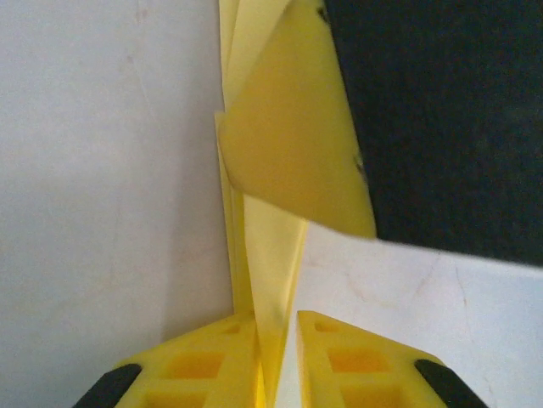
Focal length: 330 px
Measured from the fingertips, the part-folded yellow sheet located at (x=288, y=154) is 2.3 in away.
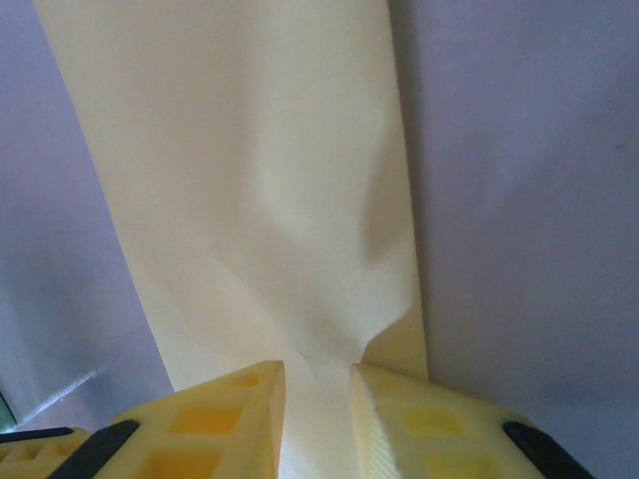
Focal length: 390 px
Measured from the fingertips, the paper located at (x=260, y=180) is 1.9 in away.
